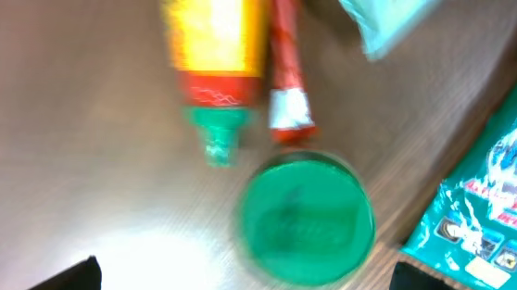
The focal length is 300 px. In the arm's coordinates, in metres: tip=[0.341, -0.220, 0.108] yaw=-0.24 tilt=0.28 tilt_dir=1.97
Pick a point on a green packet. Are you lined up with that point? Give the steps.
Green packet: at (477, 236)
Going straight down, the gripper lands at: (276, 179)
Error right in the image ≈ 0.123 m
Error up in the image ≈ -0.023 m
Image right, in the arm's axes = (cos(yaw), sin(yaw)) = (cos(-0.24), sin(-0.24)) = (0.971, -0.238)
Image up, in the arm's axes = (-sin(yaw), cos(yaw)) = (0.238, 0.971)
Move = error right · image right + error up · image up = 0.123 · (0.971, -0.238) + (-0.023) · (0.238, 0.971) = (0.114, -0.052) m
New position = tip + move = (0.341, -0.220) + (0.114, -0.052) = (0.455, -0.272) m
Length of the move = √(0.114² + (-0.052)²) = 0.125 m
Lined up (within 0.02 m)? 0.125 ≥ 0.02, so no
